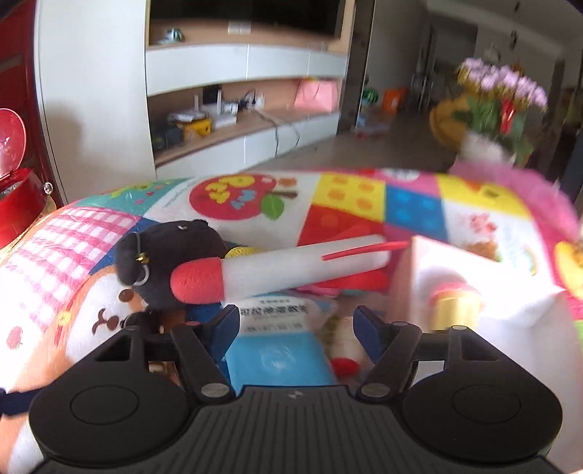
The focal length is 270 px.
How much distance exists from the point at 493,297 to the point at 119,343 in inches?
11.80

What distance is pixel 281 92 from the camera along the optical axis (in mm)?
1898

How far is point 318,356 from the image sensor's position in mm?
158

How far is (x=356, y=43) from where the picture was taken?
6.178ft

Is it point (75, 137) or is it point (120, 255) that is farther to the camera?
point (75, 137)

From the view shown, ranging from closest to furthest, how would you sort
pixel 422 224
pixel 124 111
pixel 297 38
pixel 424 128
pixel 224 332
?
pixel 224 332, pixel 422 224, pixel 124 111, pixel 297 38, pixel 424 128

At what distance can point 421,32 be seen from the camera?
3627 mm

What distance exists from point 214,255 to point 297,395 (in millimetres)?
171

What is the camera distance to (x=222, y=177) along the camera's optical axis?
0.41 m

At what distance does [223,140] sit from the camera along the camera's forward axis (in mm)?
1351

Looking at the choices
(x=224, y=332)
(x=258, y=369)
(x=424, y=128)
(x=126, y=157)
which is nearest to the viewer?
(x=224, y=332)

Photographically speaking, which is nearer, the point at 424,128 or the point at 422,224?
the point at 422,224

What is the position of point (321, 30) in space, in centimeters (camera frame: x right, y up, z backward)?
(19.5, 163.7, -158.9)

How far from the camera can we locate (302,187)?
382 millimetres

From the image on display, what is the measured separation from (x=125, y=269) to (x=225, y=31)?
1551mm

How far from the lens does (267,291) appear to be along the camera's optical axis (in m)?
0.19

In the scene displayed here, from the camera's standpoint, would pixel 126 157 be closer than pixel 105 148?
No

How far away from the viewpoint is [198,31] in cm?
99.5

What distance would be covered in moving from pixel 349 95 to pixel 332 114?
35.7 centimetres

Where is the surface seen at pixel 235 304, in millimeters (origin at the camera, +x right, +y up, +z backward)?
(-43, -42, -188)

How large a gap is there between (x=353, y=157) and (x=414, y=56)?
12.883 feet

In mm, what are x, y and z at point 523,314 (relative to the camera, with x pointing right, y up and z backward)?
(251, -77, -214)

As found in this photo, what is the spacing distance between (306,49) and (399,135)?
153.9 centimetres
